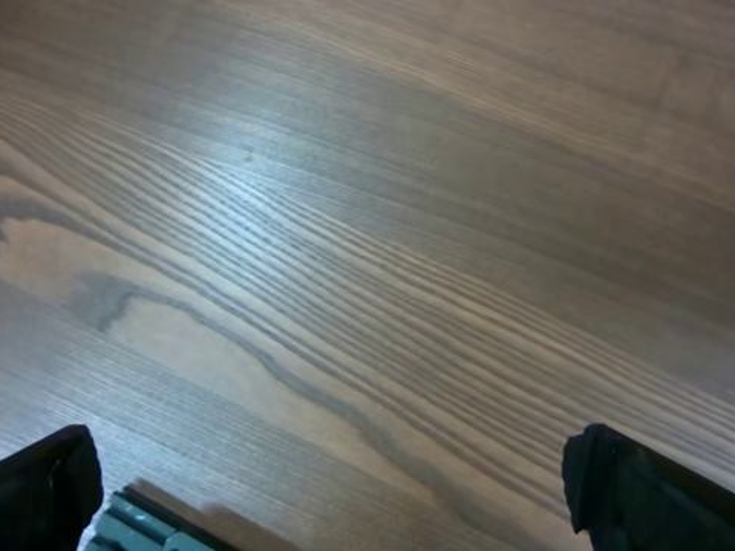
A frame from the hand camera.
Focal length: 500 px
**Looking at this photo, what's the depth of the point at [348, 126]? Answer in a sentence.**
The point at [348, 126] has a depth from the camera of 38.2 centimetres.

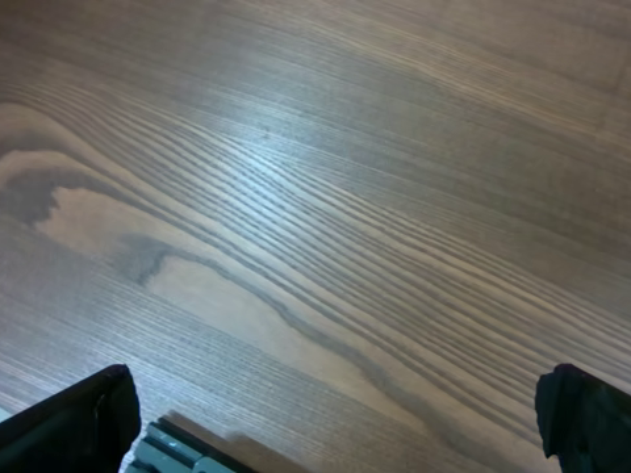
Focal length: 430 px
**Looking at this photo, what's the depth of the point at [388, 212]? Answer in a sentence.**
The point at [388, 212] has a depth from the camera of 35.8 centimetres.

